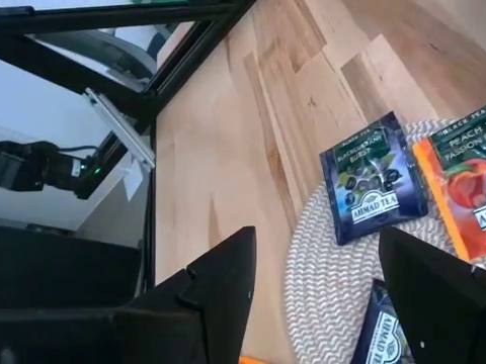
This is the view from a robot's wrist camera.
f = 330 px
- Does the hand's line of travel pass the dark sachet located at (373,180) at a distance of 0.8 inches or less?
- no
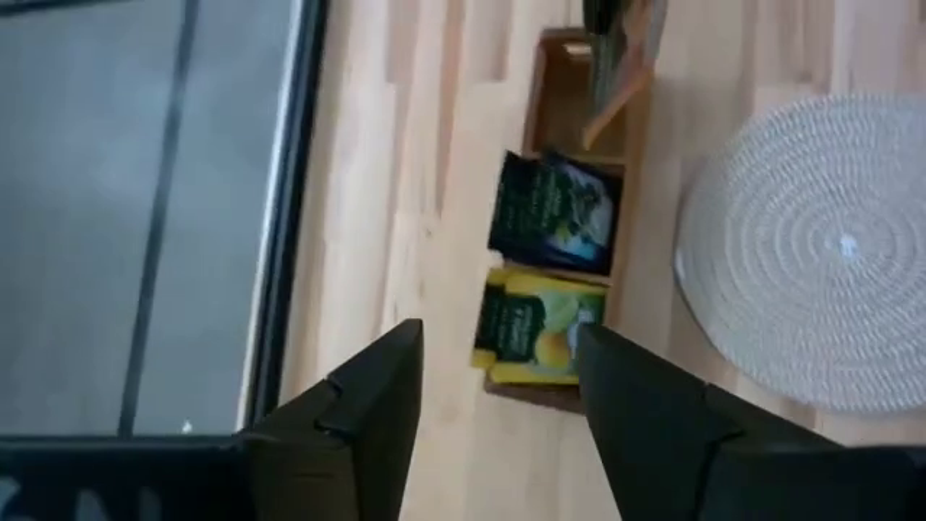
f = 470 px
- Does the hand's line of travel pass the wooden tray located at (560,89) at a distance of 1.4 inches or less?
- no
